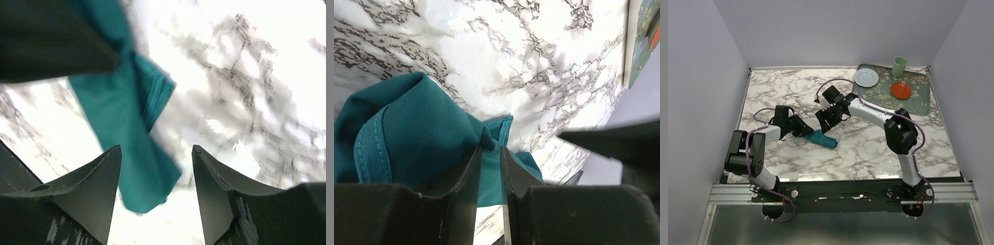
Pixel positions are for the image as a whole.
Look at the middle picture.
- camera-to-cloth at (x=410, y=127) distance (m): 0.09
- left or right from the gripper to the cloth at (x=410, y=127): left
